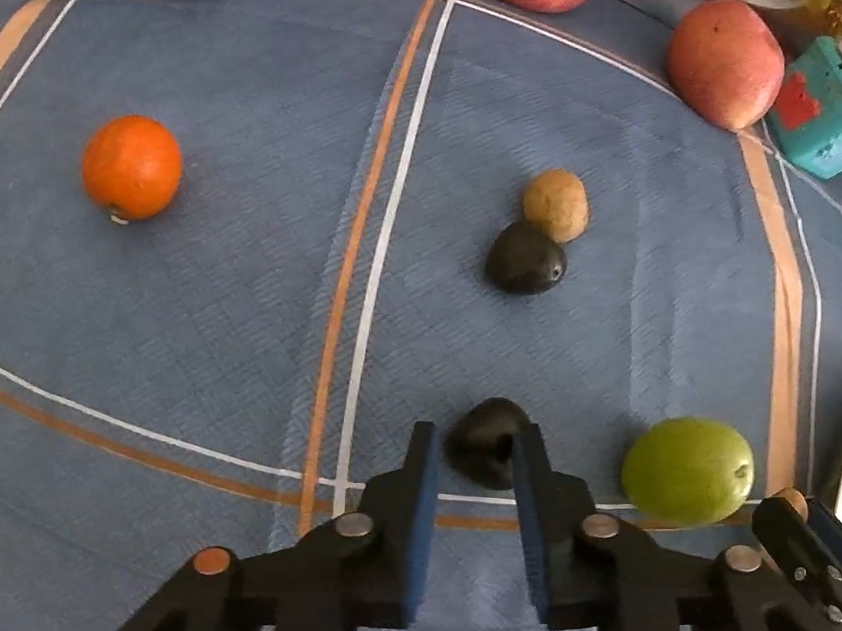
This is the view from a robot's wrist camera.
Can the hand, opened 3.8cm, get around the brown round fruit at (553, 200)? yes
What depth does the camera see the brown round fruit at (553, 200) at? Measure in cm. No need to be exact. 16cm
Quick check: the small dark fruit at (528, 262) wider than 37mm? no
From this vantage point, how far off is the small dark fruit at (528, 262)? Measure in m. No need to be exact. 0.15m
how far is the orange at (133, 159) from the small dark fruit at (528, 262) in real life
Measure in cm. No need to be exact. 13cm
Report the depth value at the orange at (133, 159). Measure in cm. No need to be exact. 11cm
